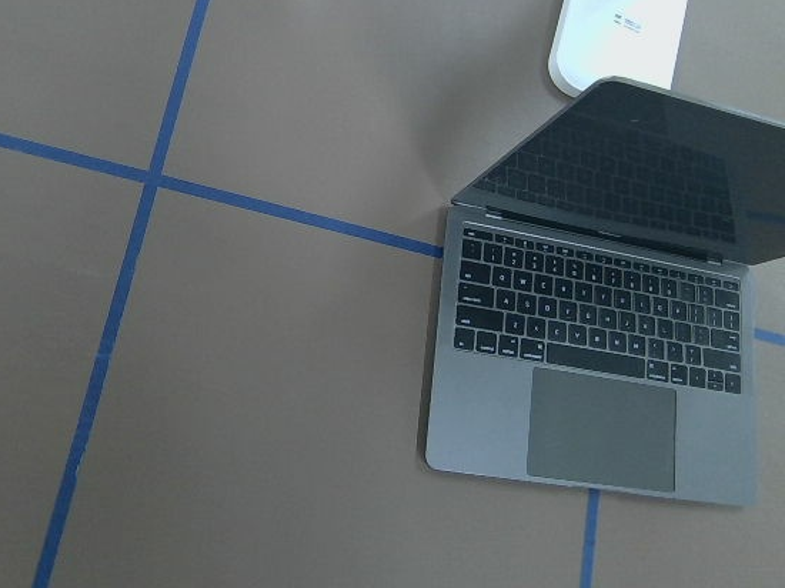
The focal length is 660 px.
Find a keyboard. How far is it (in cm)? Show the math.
Position in the image: (538, 301)
Edge pixels: (592, 370), (610, 254)
Size in pixels = sqrt((610 - 592)^2 + (370 - 254)^2) = 117 px
Physical size: about 10.4 cm
Distance = focal length * physical size / size in pixels = 660 * 10.4 / 117 = 58.7 cm
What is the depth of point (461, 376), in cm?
53.0
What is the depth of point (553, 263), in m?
0.568
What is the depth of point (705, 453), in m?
0.565
